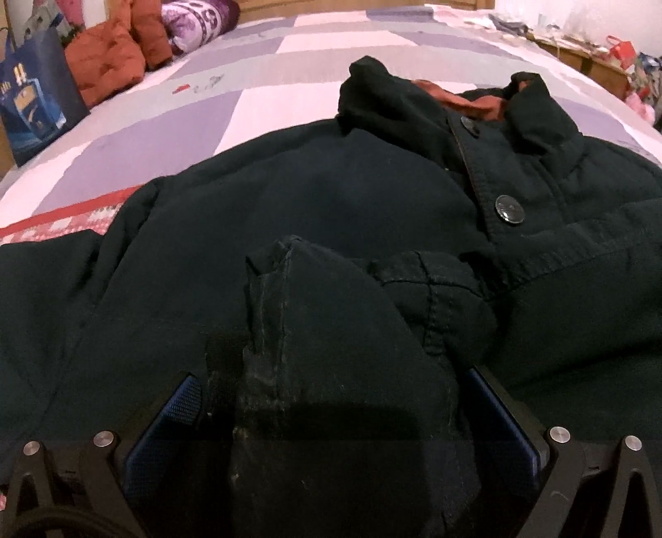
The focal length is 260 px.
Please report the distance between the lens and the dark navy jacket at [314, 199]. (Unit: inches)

Roughly 5.3 inches.

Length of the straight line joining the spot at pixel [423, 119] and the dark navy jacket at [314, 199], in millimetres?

Roughly 98 millimetres.

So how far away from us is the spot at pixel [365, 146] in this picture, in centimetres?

Roughly 15.3 centimetres.

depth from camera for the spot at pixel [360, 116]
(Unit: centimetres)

Roughly 16.1 centimetres.

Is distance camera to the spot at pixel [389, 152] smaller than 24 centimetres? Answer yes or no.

Yes.

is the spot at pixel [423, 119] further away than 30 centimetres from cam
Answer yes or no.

No.

